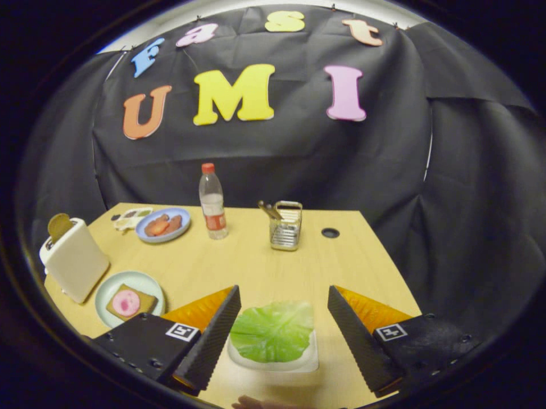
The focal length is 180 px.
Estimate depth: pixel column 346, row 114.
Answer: ~0.605 m.
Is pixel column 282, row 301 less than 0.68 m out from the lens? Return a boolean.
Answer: True
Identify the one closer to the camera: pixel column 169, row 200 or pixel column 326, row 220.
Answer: Pixel column 326, row 220.
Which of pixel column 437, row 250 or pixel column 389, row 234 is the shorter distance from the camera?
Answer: Pixel column 437, row 250.
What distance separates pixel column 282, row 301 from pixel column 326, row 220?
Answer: ~0.368 m.
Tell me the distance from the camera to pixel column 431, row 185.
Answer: ~0.585 m.
